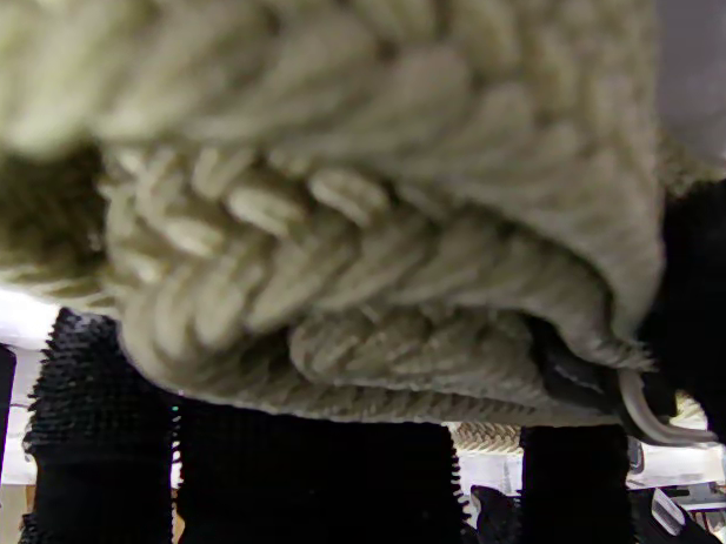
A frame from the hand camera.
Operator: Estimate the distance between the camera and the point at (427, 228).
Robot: Roughly 0.062m from the viewpoint.
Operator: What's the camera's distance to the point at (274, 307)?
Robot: 0.064m.
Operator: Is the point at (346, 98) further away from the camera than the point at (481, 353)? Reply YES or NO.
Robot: NO.
